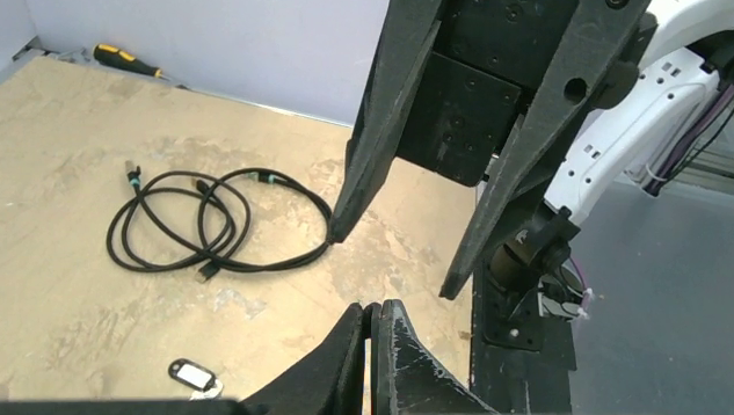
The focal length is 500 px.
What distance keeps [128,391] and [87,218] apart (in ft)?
0.758

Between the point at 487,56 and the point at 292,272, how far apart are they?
45.2 cm

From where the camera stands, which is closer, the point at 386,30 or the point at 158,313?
the point at 386,30

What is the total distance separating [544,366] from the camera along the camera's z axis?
546mm

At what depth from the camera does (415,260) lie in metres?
0.635

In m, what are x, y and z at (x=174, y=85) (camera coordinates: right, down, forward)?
(-0.305, -0.194, 0.824)

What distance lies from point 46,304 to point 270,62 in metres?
0.468

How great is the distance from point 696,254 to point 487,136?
68.3 centimetres

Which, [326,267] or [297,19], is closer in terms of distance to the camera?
[326,267]

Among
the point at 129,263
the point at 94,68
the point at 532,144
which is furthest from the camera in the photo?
the point at 94,68

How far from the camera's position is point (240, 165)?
0.709 metres

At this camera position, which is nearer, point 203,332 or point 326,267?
point 203,332

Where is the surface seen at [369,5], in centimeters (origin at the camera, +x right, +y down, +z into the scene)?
(0.5, -28.4, 71.2)

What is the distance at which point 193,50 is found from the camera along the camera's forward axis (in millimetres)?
827

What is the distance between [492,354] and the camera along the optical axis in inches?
21.64

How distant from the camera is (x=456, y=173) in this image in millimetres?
213

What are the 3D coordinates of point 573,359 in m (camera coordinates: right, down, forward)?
(0.241, 0.178, 0.556)

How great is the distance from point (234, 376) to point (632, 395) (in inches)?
16.98

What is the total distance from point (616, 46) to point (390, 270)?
0.484 metres

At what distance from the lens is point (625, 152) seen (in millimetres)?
477

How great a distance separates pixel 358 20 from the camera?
73.3 centimetres

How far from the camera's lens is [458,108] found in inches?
7.84

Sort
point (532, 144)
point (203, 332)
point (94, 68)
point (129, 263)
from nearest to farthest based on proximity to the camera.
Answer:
point (532, 144), point (203, 332), point (129, 263), point (94, 68)
